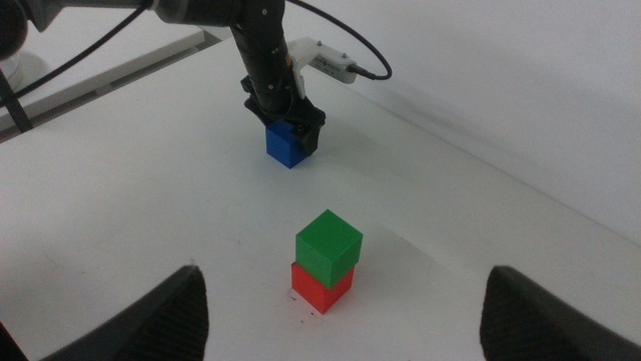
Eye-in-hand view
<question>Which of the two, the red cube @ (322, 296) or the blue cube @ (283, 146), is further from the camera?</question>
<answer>blue cube</answer>
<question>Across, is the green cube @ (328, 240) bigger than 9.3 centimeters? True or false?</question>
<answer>false</answer>
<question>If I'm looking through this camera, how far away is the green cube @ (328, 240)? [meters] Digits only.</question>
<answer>0.457</answer>
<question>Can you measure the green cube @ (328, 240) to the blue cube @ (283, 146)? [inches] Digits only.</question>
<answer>8.5</answer>
